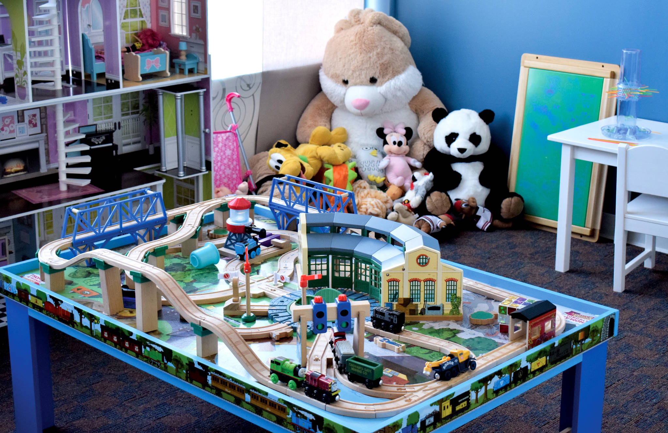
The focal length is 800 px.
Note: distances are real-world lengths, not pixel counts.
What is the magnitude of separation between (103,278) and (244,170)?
2.33 meters

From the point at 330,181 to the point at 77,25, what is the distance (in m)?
1.53

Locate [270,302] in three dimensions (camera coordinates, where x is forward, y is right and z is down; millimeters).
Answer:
(2162, -172, 233)

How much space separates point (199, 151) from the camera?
385cm

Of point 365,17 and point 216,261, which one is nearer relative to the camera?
point 216,261

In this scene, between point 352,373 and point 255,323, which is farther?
point 255,323

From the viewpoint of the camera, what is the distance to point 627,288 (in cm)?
358

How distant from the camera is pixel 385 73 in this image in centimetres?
442

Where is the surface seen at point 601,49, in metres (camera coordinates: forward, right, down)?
(4.11, 1.38, -0.86)

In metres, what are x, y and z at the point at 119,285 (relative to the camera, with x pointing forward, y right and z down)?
(2.11, -0.57, 0.18)

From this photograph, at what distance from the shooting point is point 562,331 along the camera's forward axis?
2.00 metres

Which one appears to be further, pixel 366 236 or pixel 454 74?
pixel 454 74

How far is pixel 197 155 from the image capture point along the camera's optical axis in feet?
12.7

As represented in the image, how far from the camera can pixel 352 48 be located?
174 inches

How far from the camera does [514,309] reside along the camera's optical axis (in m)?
1.98

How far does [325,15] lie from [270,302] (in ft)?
9.55

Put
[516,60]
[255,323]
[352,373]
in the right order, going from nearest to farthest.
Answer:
1. [352,373]
2. [255,323]
3. [516,60]

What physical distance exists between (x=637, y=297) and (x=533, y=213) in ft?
3.43

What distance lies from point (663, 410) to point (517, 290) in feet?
2.69

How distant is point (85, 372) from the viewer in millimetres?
2836

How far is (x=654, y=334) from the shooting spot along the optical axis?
3139 mm

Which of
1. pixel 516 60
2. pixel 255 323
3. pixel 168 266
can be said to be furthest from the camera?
pixel 516 60

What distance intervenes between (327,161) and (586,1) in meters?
1.58
